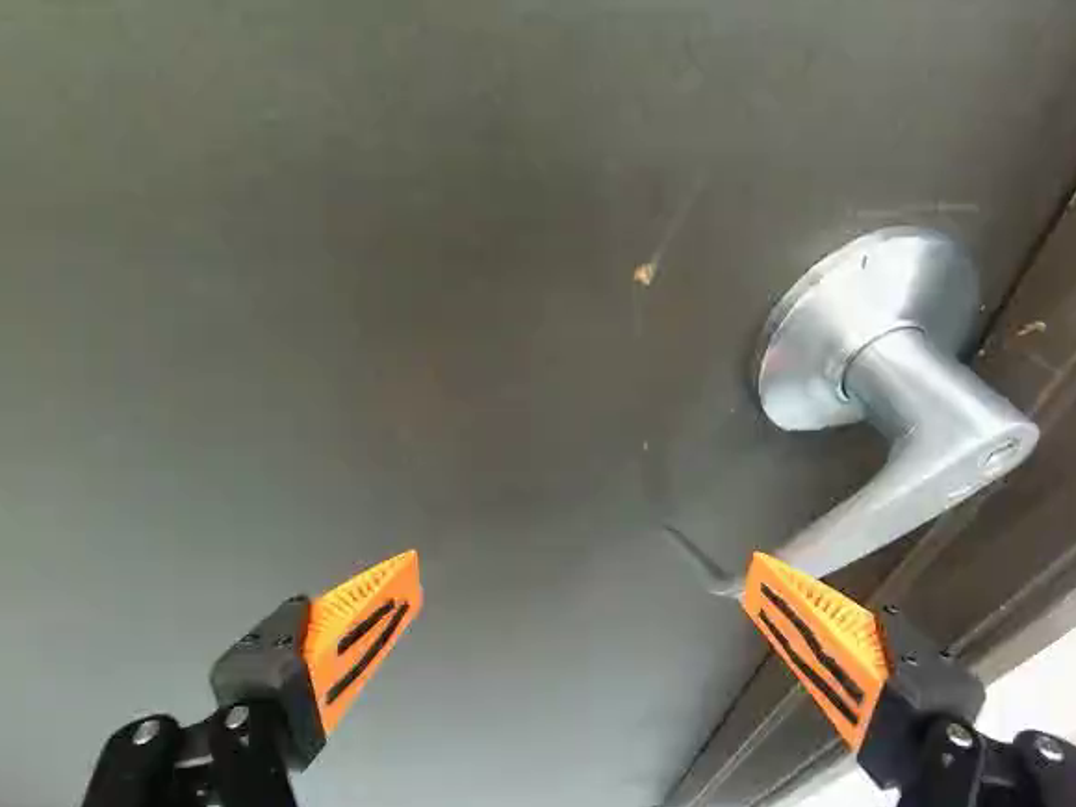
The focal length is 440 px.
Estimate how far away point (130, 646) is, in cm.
24.0
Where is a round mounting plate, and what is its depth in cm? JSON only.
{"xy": [891, 279], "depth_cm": 15.3}
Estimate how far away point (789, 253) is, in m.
0.151
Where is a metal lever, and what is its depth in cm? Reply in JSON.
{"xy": [863, 340], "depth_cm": 16.0}
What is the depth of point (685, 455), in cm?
20.7
